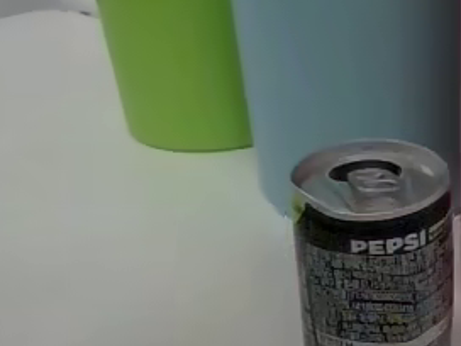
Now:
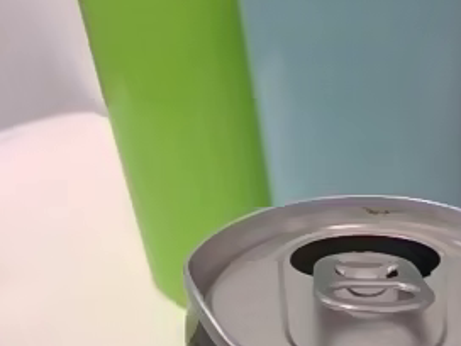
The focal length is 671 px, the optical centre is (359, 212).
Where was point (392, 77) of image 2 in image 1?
out of view
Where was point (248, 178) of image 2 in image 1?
[216, 19]
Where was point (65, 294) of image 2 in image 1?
[48, 141]
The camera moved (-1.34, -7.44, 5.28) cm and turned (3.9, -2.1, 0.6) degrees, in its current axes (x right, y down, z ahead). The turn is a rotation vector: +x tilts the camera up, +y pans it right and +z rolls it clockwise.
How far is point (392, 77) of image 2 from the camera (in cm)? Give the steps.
In image 1: out of view, so can't triangulate
Depth by eye ≈ 24.0 cm
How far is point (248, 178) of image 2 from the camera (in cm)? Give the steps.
In image 1: (216, 19)
Lens distortion: small
With the camera's turn undone = (216, 19) rotated by (-3.9, 2.1, -0.6) degrees = (242, 70)
Parallax in y = 70 - 178 = -108 px
Pixels from centre = 70 - 212 = -142 px
Depth = (focal length · move down - pixels from centre · move ahead) / parallax = (671 · (-7.44) - (-142) · 5.28) / (-108) = (-4992.24 - (-749.76)) / (-108) = -4242.48 / (-108) = 39.3 cm
